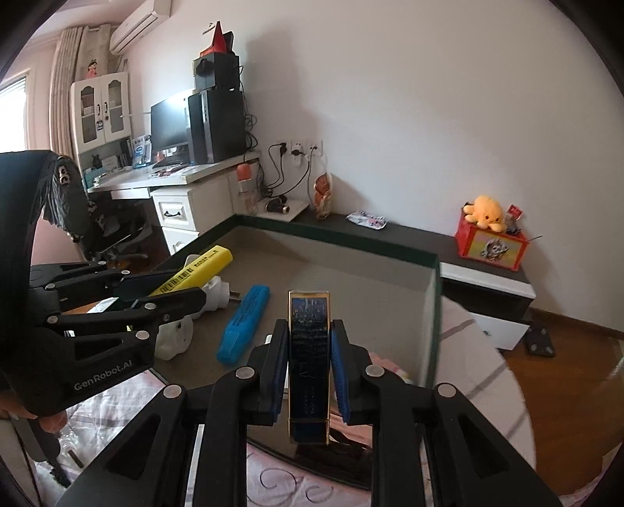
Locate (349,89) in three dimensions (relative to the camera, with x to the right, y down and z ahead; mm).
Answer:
(194, -819, 875)

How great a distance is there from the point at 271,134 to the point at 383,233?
0.781 m

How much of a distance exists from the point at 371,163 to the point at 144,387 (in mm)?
1155

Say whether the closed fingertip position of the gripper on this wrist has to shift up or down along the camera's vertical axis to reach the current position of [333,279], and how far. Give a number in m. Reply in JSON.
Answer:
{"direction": "up", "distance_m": 0.022}

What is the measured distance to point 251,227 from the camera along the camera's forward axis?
329 millimetres

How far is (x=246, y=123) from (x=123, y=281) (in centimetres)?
132.3

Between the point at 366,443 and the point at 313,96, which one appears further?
the point at 313,96

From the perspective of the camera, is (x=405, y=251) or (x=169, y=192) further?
(x=169, y=192)

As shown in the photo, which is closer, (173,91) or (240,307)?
(240,307)

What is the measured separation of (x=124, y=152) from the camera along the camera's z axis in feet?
5.226

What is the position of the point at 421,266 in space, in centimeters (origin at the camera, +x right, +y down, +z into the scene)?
(12.8, -0.1, 25.2)

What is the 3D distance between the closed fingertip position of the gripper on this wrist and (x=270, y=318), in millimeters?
120

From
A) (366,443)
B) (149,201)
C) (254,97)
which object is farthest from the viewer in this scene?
(149,201)

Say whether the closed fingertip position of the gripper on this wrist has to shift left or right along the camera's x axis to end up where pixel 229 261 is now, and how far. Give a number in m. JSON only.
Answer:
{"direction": "left", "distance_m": 0.061}

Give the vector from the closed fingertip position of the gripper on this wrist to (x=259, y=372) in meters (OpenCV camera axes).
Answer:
(-0.018, 0.000, -0.052)

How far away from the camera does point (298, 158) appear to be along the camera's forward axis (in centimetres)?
115.3

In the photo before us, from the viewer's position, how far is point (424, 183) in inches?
38.75

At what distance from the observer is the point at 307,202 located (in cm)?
127.0

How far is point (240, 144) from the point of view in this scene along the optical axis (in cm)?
110.5

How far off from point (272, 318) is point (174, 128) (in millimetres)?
1520

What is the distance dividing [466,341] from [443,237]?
996 mm

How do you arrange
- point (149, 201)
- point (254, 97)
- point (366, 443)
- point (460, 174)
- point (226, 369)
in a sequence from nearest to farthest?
point (366, 443)
point (226, 369)
point (460, 174)
point (254, 97)
point (149, 201)

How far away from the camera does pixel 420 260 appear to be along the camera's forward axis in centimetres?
24.9

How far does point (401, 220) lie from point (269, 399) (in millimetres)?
1201

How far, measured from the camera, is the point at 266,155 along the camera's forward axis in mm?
1211

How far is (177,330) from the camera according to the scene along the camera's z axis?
18.7 cm

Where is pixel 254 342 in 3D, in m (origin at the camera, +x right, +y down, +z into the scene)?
(-0.049, 0.070, 0.215)
